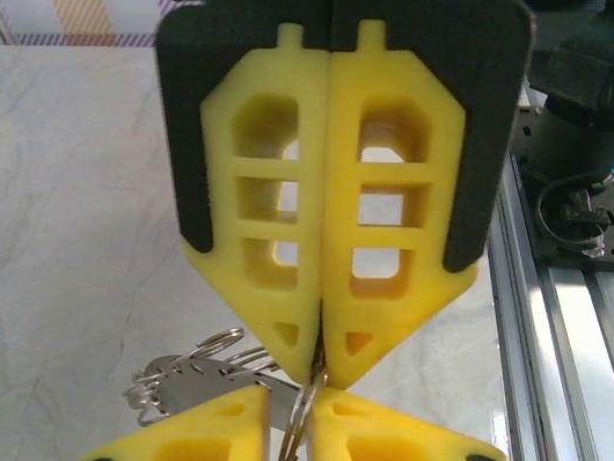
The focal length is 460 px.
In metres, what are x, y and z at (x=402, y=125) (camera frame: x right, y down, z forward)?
(0.015, -0.017, 0.073)

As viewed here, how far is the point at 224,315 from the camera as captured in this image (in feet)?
0.998

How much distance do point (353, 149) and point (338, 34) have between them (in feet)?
0.053

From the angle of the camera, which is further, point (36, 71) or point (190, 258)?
point (36, 71)

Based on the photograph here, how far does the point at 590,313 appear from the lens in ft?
0.968

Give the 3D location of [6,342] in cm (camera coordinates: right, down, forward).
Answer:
(-20.3, 7.6, 29.4)

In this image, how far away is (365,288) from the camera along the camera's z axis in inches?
3.24

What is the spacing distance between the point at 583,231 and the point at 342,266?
0.316 m

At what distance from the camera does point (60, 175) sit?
1.385ft

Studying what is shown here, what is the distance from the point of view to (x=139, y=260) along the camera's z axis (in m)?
0.343

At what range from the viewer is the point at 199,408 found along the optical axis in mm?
79

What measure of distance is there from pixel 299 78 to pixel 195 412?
0.057m

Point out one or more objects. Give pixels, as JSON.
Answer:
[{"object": "ring", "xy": [292, 430]}]

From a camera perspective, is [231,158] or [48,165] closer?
[231,158]

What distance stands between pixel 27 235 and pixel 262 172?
0.372 metres

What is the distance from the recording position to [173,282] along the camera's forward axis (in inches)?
12.85

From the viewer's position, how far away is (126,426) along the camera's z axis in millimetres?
252

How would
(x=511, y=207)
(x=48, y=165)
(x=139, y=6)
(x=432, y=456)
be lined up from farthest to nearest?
(x=139, y=6) > (x=48, y=165) > (x=511, y=207) > (x=432, y=456)
